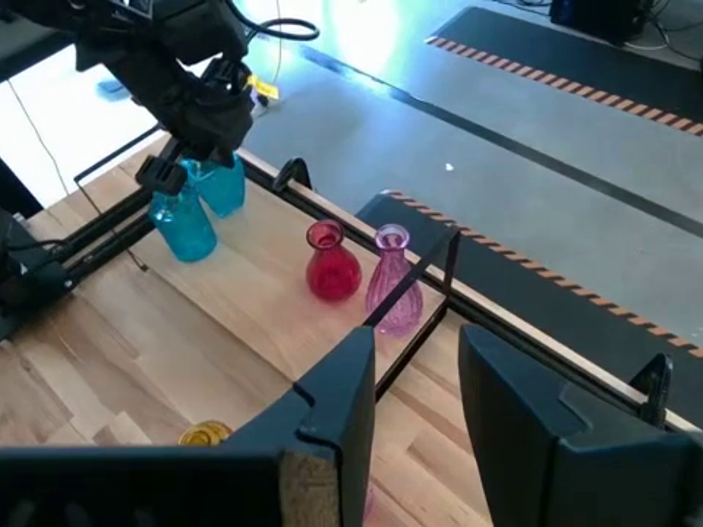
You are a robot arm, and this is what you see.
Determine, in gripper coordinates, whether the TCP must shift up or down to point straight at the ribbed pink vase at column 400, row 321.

down

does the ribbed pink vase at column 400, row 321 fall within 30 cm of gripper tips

no

